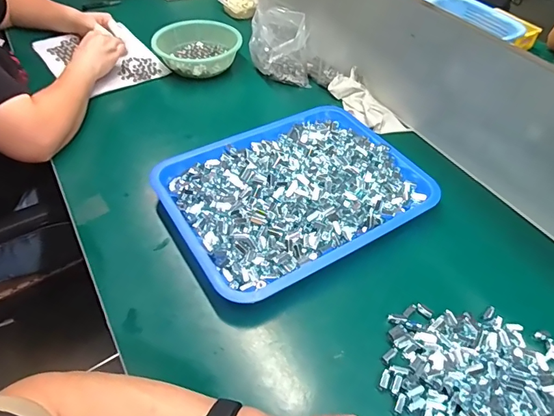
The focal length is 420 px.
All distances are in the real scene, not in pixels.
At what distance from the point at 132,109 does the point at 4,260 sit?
0.402m

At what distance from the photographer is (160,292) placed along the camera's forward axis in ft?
1.846

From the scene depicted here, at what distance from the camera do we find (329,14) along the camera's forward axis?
35.48 inches

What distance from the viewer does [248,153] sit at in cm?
67.1

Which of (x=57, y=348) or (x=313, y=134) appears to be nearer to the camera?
(x=313, y=134)

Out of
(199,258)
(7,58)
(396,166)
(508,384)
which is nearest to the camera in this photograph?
(508,384)

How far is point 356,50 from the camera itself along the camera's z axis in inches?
34.13

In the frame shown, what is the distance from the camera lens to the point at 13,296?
36.24 inches

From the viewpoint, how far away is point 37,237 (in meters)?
0.858

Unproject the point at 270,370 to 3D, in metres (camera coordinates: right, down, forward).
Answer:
(-0.007, 0.190, 0.495)

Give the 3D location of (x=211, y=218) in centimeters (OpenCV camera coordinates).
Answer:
(-9.3, 1.5, 60.5)

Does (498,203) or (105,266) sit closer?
(105,266)

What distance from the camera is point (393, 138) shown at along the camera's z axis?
30.89 inches

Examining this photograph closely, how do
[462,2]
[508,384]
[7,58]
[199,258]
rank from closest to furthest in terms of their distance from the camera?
[508,384]
[199,258]
[7,58]
[462,2]

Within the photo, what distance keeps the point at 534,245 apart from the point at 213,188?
1.647ft

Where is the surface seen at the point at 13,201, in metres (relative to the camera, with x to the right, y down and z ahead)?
(-0.536, -0.013, 0.882)

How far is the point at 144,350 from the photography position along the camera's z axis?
0.508m

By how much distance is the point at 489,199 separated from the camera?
2.286 ft

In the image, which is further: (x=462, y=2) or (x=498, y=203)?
(x=462, y=2)

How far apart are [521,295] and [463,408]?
0.251 metres

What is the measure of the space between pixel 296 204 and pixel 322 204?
0.123ft

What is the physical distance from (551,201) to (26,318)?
1092 mm

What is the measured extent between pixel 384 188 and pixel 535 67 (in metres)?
0.265
